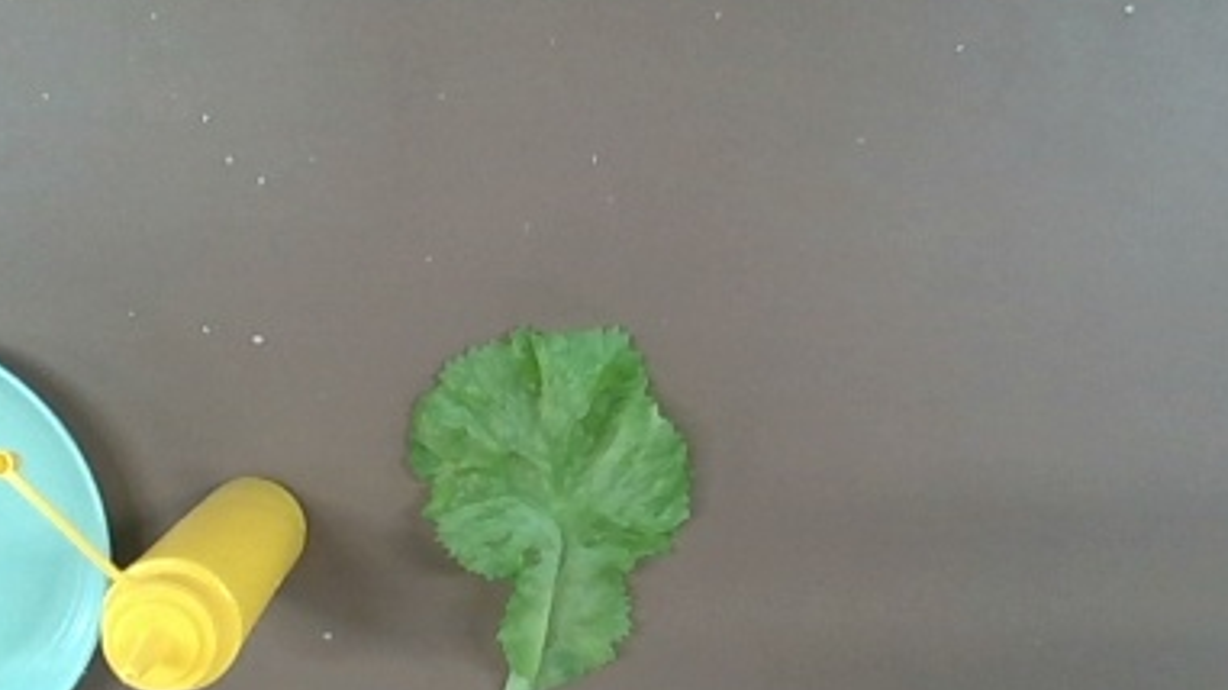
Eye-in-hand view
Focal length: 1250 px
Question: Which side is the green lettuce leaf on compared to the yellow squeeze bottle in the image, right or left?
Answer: Right

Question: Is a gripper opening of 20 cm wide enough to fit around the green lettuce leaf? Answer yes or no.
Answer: Yes

